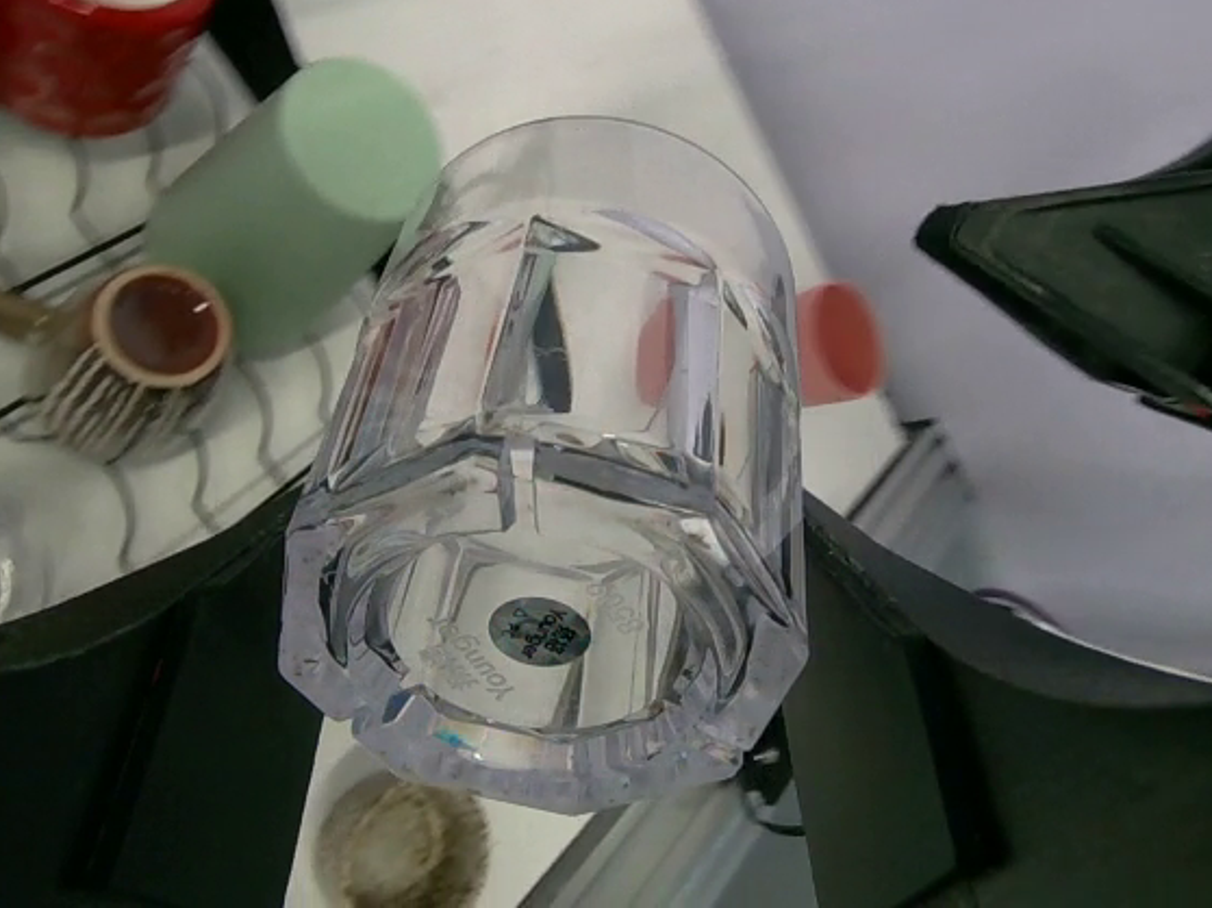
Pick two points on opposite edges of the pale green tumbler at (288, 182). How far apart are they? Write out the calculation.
Real size ≈ 6.6 cm
Endpoints: (235, 126), (368, 266)
Size in the image = √((368 − 235)² + (266 − 126)²) = 193 px
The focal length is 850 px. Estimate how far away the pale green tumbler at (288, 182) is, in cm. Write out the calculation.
Distance = focal length × real size ÷ size in the image = 850 × 6.6 ÷ 193 = 29.1 cm
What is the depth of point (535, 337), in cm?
10.2
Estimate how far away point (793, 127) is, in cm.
74.6
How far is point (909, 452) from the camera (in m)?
0.758
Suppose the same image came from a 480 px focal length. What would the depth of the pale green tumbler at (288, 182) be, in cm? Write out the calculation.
Distance = focal length × real size ÷ size in the image = 480 × 6.6 ÷ 193 = 16.4 cm
